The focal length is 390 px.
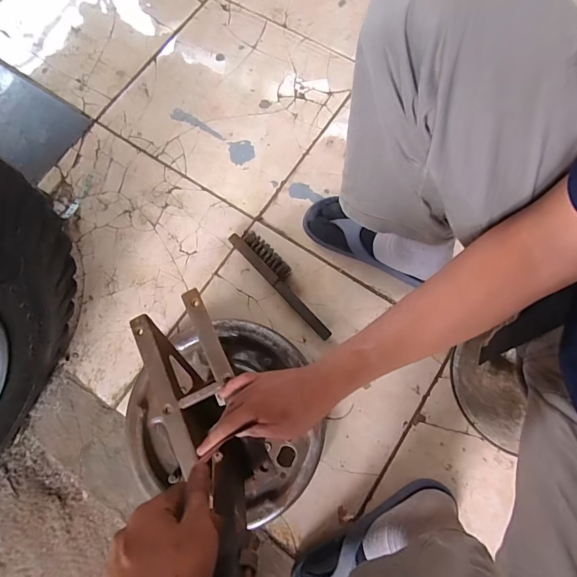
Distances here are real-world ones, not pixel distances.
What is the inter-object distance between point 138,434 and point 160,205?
1.323 feet

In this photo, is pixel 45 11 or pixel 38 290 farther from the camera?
pixel 45 11

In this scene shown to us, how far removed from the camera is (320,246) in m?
0.685

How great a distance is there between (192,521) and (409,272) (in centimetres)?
48.1

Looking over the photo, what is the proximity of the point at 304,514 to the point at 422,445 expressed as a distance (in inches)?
8.16

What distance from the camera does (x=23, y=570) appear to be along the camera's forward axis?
23.00 inches

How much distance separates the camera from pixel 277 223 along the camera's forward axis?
713mm

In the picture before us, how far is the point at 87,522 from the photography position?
59.8cm

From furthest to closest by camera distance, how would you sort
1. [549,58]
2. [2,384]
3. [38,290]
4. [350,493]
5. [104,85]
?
[104,85], [350,493], [2,384], [38,290], [549,58]

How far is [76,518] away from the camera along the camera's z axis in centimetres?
60.0

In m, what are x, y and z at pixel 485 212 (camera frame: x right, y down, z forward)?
(0.180, -0.070, 0.358)

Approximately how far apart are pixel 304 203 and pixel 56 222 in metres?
0.410

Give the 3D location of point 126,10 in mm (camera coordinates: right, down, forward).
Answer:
(-353, -605, 827)

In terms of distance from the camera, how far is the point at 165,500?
0.285 m

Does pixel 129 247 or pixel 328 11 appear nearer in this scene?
pixel 129 247

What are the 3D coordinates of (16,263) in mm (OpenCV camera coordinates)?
(-288, -26, 404)

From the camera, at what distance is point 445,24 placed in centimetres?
25.5

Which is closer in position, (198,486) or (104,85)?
(198,486)

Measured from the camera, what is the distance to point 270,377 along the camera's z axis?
1.411 ft

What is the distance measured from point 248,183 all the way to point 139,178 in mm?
214

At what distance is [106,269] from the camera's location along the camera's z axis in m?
0.700

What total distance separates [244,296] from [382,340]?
340 millimetres

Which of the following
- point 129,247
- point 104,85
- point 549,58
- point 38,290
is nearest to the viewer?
point 549,58
